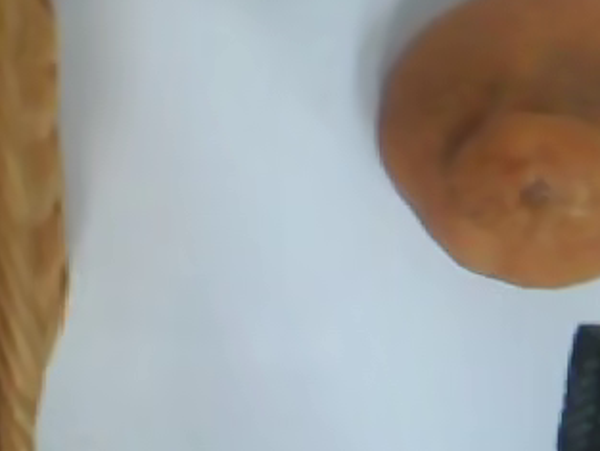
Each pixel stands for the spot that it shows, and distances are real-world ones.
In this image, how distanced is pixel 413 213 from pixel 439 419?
6.6 cm

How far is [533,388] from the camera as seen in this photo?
1.030ft

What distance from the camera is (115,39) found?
0.31 meters

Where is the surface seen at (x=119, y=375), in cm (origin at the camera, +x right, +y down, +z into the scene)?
(-6.1, 5.0, 33.4)

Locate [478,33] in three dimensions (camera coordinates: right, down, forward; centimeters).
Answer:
(5.1, -5.5, 28.3)

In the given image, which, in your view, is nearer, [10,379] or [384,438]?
[10,379]

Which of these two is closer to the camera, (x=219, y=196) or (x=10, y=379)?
(x=10, y=379)

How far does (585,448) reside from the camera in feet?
0.40

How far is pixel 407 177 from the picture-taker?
0.29m

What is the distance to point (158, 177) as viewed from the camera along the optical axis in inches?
12.52

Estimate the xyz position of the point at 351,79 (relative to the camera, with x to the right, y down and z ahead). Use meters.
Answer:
(0.016, -0.045, 0.303)

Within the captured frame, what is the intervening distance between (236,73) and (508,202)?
97 mm

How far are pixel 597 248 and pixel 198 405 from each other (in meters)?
0.14

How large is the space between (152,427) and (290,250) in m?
0.08

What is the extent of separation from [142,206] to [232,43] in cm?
6.2

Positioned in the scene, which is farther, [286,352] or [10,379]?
[286,352]

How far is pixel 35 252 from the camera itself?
0.25 meters

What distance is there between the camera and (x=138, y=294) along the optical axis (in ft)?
1.07

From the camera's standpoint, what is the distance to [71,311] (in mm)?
332

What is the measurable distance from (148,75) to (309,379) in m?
0.11

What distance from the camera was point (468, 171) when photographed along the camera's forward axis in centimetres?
26.4
